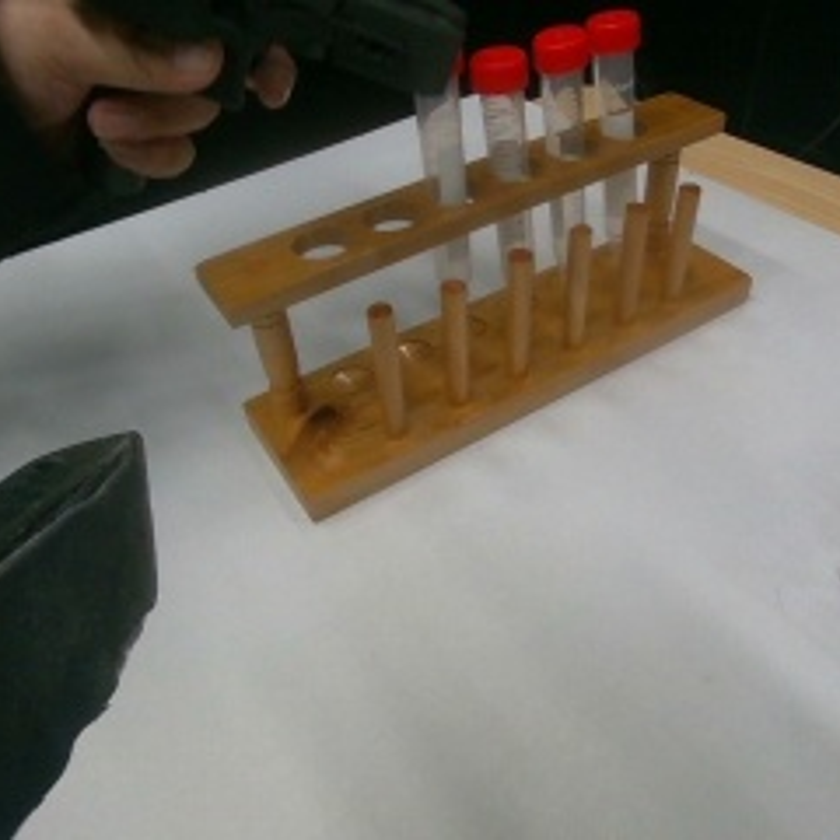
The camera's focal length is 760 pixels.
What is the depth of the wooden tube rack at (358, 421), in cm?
32.4
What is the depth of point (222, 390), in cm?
36.0
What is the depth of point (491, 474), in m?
0.309
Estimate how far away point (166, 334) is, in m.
0.396
